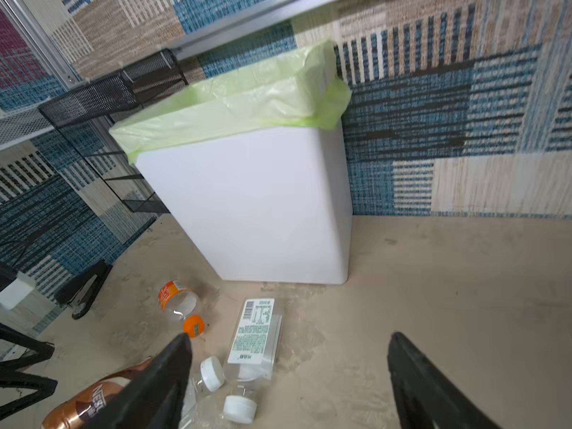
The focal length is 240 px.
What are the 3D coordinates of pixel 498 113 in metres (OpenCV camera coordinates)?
(0.316, -0.140, 0.351)

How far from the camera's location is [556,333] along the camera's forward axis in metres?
0.281

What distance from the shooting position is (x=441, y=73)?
0.350 meters

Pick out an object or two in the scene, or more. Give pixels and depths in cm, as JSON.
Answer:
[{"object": "bin", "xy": [260, 208], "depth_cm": 33.9}]

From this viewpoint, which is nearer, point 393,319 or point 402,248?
point 393,319

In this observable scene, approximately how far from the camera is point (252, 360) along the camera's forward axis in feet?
1.072

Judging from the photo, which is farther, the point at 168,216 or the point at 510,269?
the point at 168,216

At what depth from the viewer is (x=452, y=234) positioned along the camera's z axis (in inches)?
16.56

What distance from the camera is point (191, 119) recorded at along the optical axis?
0.908 ft

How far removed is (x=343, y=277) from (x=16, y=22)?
89.5 cm

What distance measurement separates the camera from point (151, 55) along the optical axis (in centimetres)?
46.7

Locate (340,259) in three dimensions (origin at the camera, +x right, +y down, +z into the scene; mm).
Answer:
(85, 65, 378)

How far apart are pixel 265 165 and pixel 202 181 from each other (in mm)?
101

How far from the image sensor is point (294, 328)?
1.267 ft

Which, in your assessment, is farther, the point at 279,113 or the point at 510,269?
the point at 510,269

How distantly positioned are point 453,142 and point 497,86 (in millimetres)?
87

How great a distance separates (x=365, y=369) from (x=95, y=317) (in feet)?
1.903

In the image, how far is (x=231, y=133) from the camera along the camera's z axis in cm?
27.3
